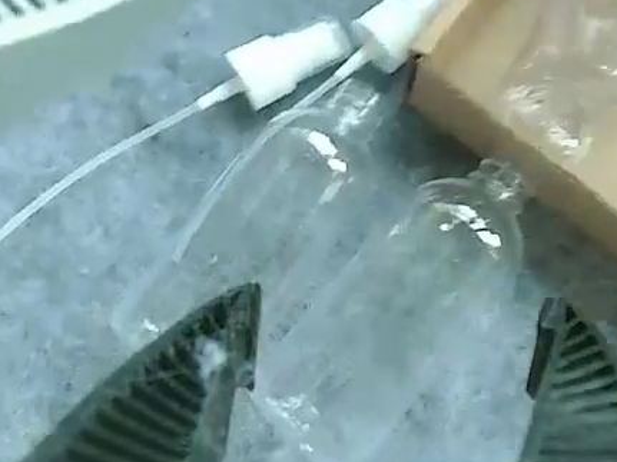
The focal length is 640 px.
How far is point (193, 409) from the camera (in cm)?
9.1
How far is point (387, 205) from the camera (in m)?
0.227
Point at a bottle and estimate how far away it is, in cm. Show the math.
Location: (374, 339)
Endpoints: (291, 439), (518, 174)
Size in pixels = √((518 - 291)² + (439 - 174)²) = 349 px
True size ≈ 11.3 cm
Distance from the camera = focal length × true size / size in pixels = 640 × 11.3 / 349 = 20.7 cm
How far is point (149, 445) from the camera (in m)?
0.083
